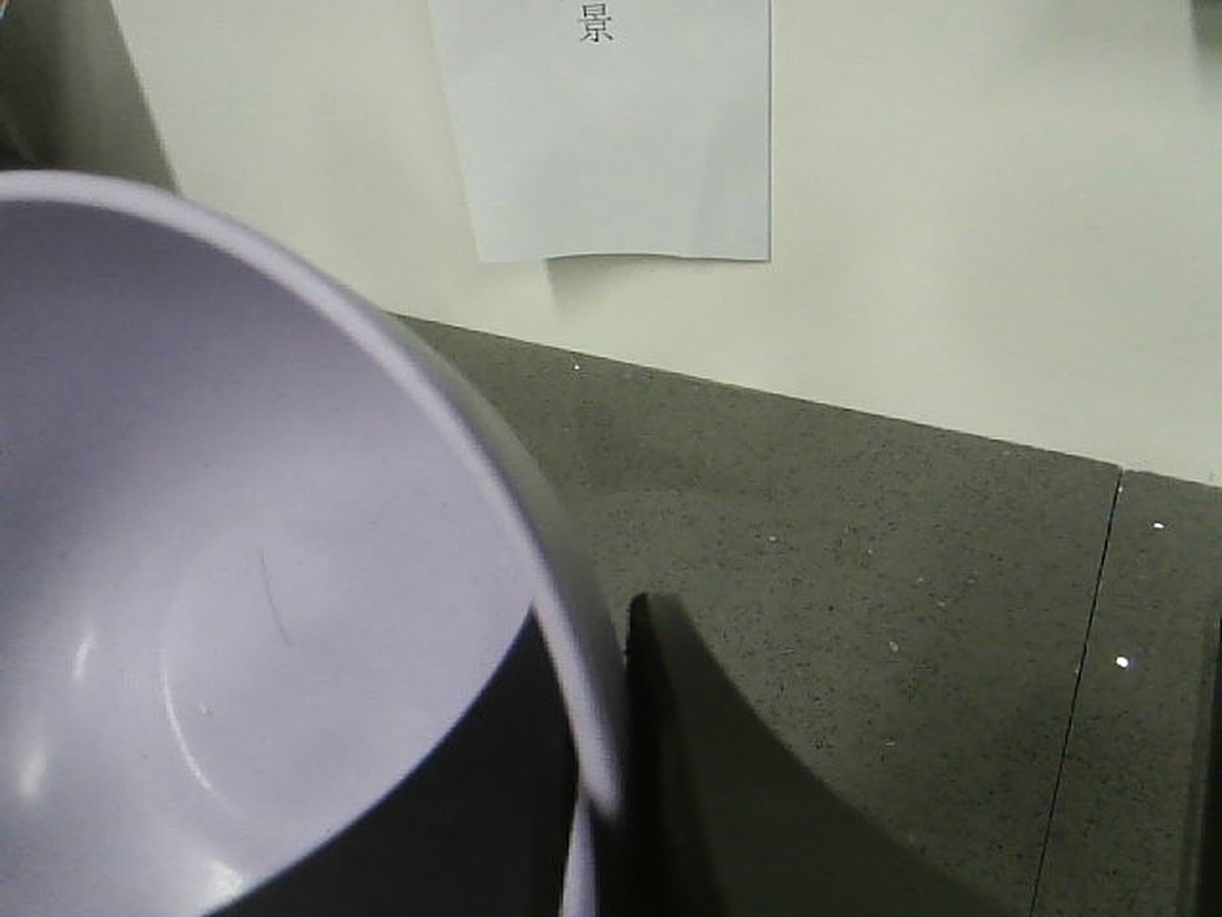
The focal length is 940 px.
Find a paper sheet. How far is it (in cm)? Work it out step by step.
Pixel: (608, 119)
Endpoints: (455, 130), (768, 130)
Size in the image = 768 − 455 = 313 px
Real size ≈ 20.5 cm
Depth = focal length × real size ÷ size in the image = 940 × 20.5 ÷ 313 = 61.6 cm
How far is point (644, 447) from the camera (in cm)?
68.2
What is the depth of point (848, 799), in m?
0.460
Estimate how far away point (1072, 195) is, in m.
0.528
